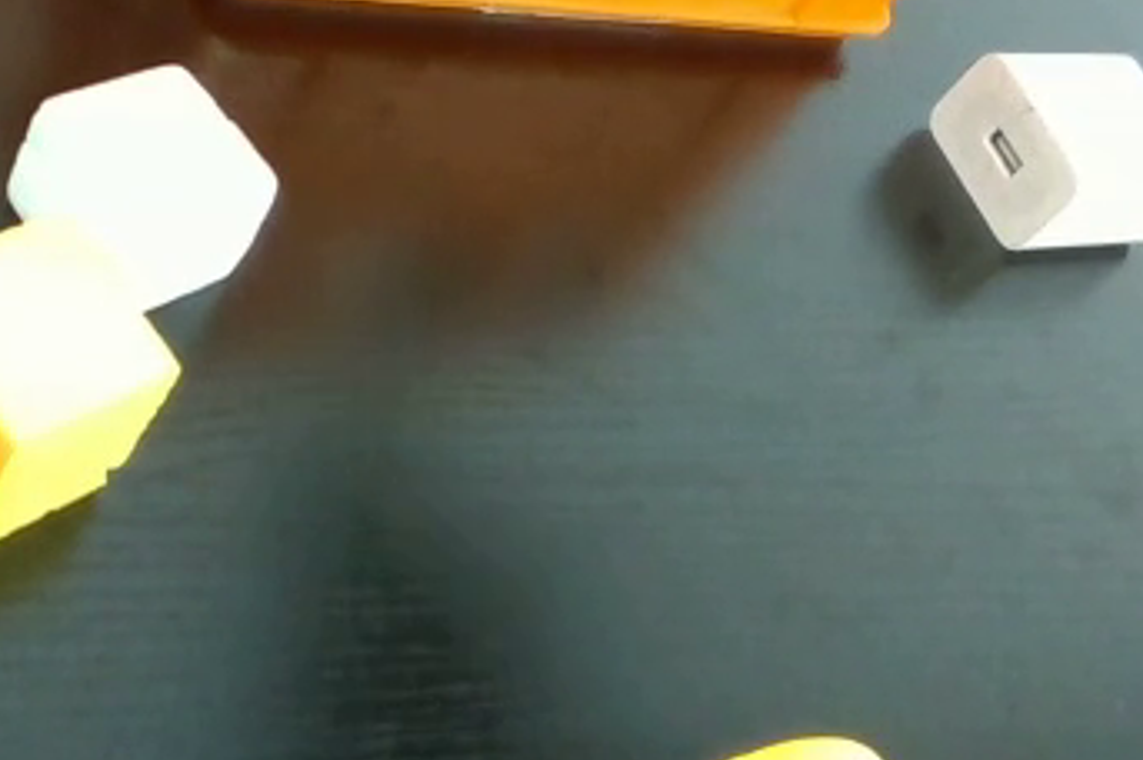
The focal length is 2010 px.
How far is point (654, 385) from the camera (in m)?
0.45
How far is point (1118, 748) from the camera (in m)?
0.44
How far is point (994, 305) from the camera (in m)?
0.52
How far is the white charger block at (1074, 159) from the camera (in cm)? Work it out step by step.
Actual size ≈ 6.0 cm
Edge pixels: (1003, 53), (1129, 242)
Size in pixels = √((1129 - 1003)² + (242 - 53)²) = 227 px
Distance from the camera = focal length · actual size / size in pixels = 2010 · 6.0 / 227 = 53.1 cm
